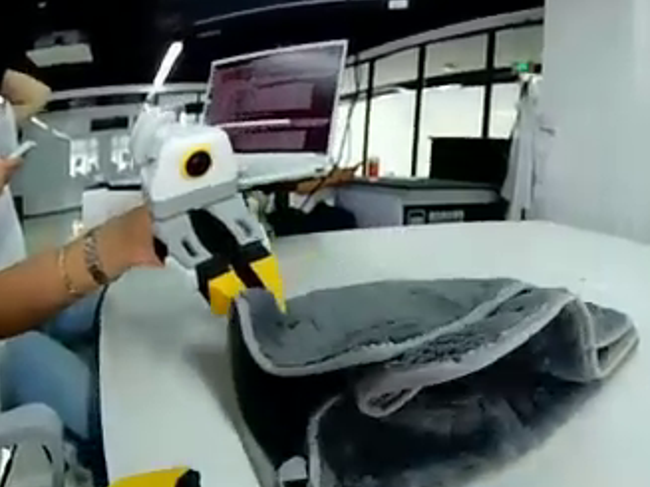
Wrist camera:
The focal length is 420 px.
**How far is the monitor at column 281, row 102 away from pixel column 368, row 197?**
about 6.1 ft

**In this image, which is closer: pixel column 563, row 52 or the monitor at column 281, row 102?**
the monitor at column 281, row 102

**Tell me how far into the scene pixel column 138, row 311 sits, measured from the camera.**
about 1.4 ft

**Depth of pixel column 454, row 243 from the viewer?**
about 2.5 ft

**distance camera pixel column 414, row 201**
about 8.0 ft

**Let me check the distance from pixel column 454, row 243 to pixel column 414, row 201.**
about 5.6 ft

**Depth of pixel column 625, row 64 from the viewer?**
about 6.6 ft

**Need depth of pixel column 577, row 60 from the camera.**
about 7.5 ft

